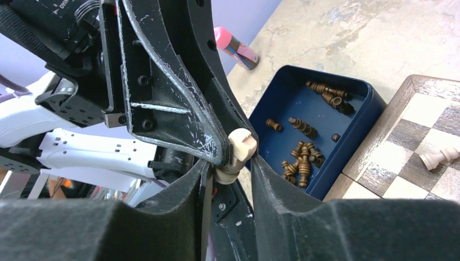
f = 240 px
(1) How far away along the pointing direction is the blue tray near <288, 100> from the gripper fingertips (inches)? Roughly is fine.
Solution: About 10 in.
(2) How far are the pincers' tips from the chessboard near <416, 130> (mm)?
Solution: About 222 mm.
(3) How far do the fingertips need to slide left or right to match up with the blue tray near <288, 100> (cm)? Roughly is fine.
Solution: Right 10 cm.
